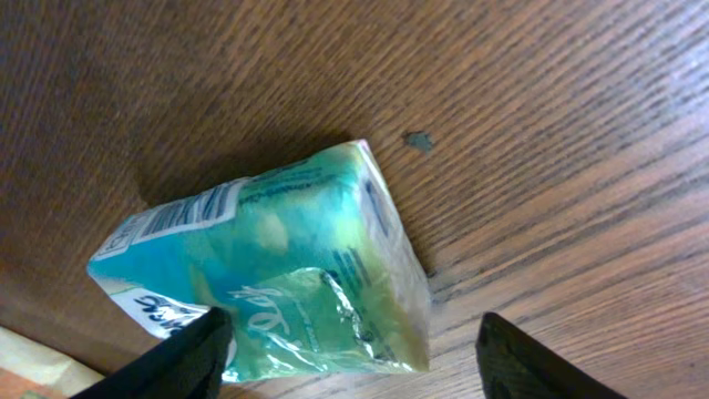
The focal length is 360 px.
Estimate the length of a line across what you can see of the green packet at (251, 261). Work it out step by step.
Physical size: about 5.4 cm
Opposite edges: (225, 182), (290, 375)
Size in pixels = sqrt((290 - 225)^2 + (375 - 182)^2) = 204 px
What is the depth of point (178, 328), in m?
0.10
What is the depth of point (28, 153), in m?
0.10
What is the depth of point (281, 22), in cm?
7.4
